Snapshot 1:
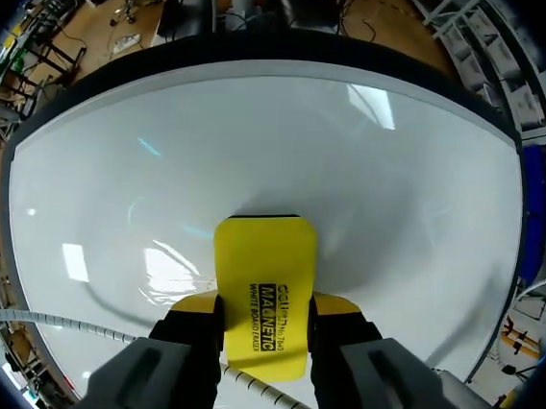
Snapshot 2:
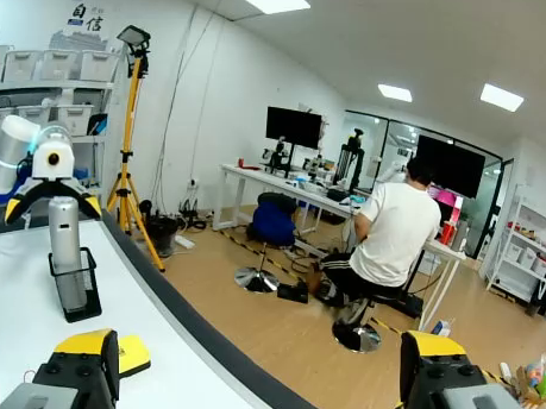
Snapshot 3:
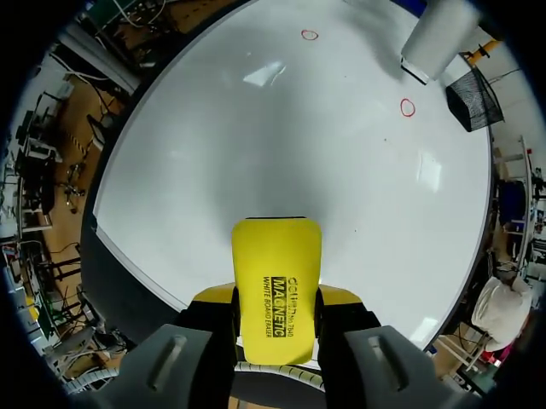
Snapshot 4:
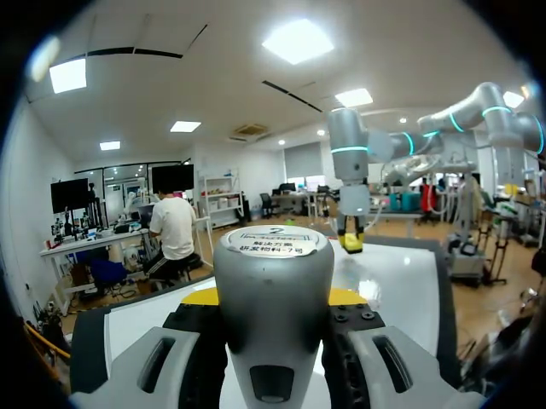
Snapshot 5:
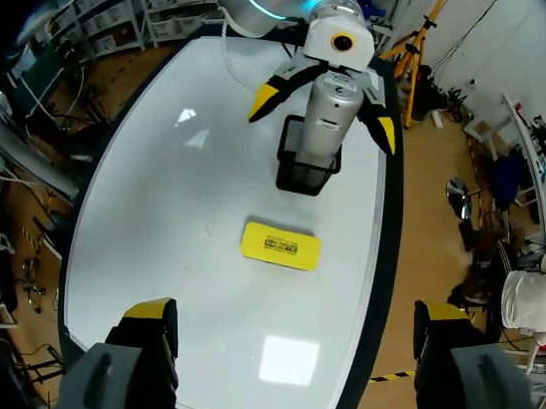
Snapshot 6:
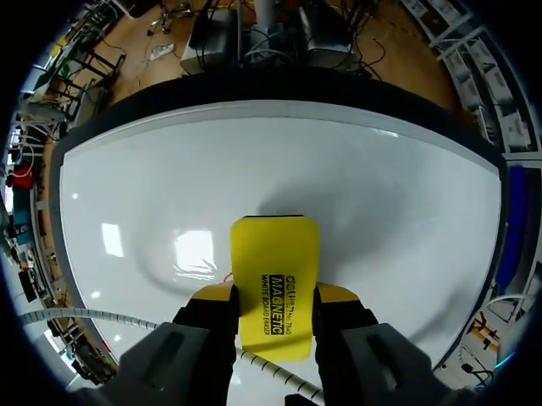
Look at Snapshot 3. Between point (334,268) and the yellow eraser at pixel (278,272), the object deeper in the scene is point (334,268).
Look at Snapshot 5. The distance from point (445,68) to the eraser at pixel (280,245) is 2693 mm.
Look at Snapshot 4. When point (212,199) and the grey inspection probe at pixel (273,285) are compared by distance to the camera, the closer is the grey inspection probe at pixel (273,285).
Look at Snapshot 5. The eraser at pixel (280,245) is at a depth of 286 mm.
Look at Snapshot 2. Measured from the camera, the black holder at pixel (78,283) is 279 mm away.
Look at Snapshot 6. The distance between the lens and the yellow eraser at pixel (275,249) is 87 mm.
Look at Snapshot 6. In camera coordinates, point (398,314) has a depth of 149 mm.
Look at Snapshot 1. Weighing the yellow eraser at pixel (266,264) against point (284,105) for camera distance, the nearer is the yellow eraser at pixel (266,264).
